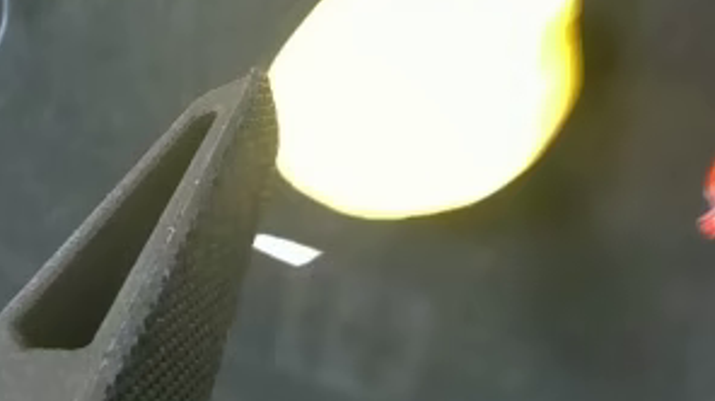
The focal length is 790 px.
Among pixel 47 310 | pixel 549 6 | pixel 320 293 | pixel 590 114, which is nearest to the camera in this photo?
pixel 47 310

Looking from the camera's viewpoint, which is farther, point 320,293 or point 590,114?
point 320,293

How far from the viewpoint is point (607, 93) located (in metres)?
0.212

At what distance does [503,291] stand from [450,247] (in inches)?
0.85

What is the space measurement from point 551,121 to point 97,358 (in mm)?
123

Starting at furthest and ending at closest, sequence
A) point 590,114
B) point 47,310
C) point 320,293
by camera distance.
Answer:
point 320,293, point 590,114, point 47,310

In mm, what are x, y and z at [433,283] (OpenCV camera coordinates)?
(25, 26, 252)

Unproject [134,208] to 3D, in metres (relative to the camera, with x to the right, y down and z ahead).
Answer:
(-0.027, 0.001, 0.102)

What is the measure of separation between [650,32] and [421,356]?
129mm

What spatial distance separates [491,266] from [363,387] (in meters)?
0.066

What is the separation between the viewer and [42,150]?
0.283 metres

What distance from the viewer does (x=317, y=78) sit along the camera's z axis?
0.189m

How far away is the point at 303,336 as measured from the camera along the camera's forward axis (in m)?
0.275

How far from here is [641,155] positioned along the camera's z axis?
21.5 cm

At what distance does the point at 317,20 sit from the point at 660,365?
0.148 metres

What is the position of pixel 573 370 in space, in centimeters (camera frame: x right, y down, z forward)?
(6.9, 5.5, 24.7)

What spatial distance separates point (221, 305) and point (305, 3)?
142 millimetres

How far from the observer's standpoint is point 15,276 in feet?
1.007

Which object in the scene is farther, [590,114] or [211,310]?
[590,114]

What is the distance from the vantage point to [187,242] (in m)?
0.098

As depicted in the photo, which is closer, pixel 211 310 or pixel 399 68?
pixel 211 310

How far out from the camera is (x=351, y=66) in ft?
0.599

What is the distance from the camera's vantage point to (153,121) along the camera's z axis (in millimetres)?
265
